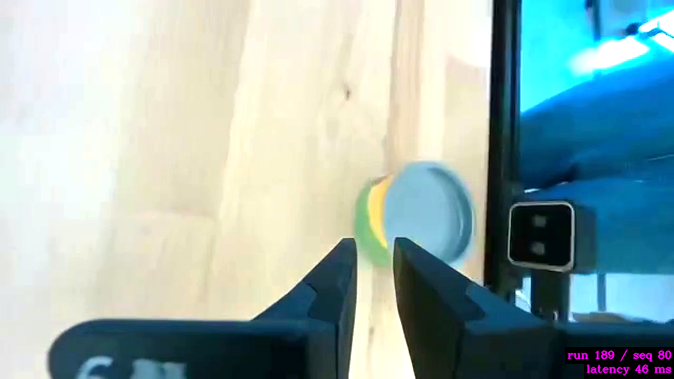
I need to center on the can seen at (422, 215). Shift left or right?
right
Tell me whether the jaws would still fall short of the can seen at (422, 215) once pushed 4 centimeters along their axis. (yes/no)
Yes.
